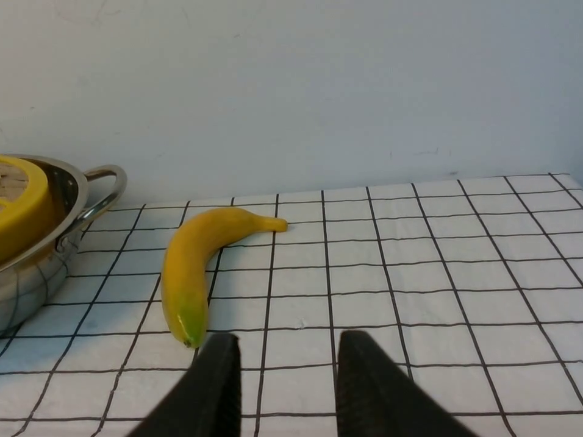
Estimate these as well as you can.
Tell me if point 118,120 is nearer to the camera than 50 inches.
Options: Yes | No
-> Yes
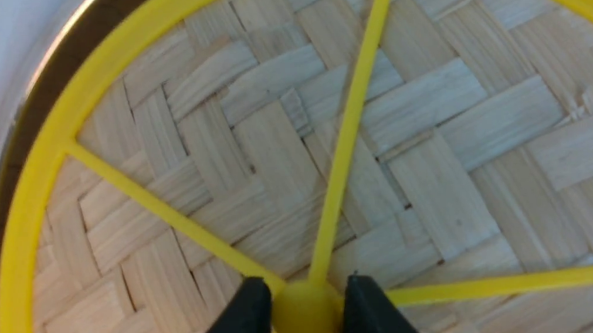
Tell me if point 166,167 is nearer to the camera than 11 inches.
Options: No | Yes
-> Yes
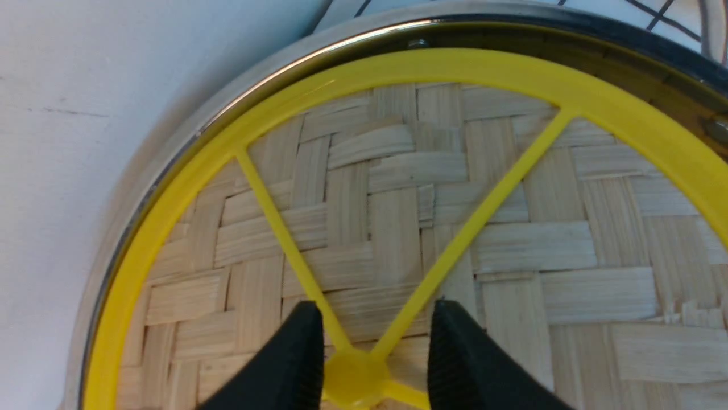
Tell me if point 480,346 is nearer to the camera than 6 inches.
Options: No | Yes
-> Yes
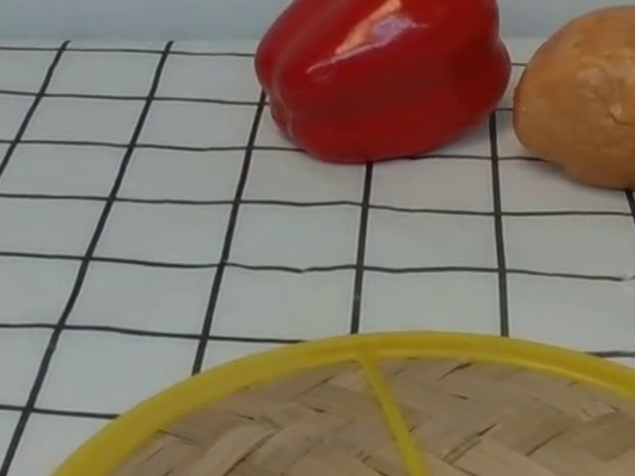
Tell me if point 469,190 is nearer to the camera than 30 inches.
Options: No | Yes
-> Yes
